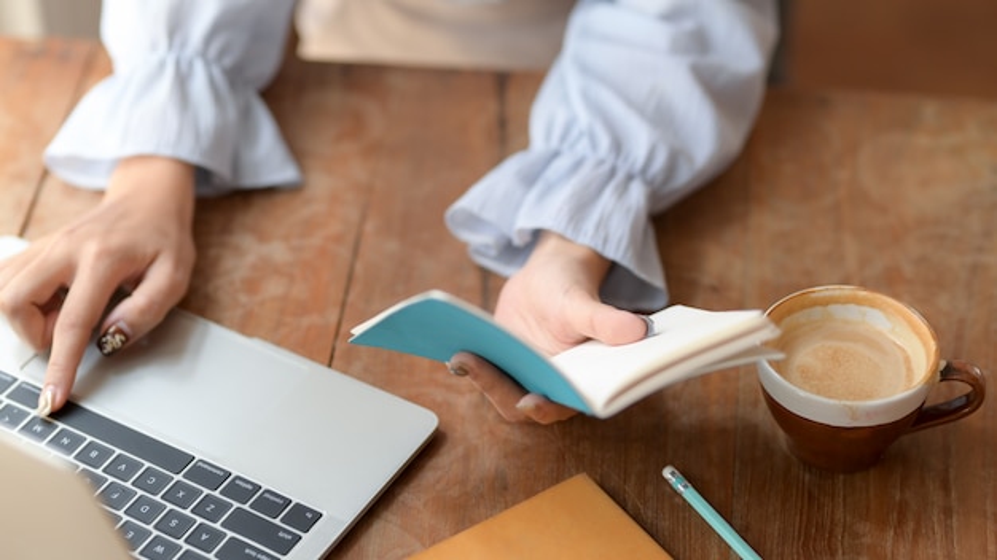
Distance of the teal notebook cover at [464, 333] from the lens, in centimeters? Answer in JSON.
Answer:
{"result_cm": 99.7}
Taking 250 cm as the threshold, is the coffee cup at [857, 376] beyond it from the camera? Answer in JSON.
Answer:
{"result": false}
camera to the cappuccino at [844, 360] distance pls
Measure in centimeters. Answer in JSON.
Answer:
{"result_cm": 104.0}
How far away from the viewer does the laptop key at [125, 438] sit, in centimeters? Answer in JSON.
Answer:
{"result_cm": 106.3}
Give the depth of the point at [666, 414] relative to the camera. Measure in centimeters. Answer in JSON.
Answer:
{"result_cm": 110.4}
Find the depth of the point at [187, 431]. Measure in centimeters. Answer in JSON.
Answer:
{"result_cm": 106.9}
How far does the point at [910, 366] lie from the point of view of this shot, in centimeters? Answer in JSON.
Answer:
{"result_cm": 103.1}
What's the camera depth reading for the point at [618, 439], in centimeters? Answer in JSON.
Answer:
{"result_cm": 108.7}
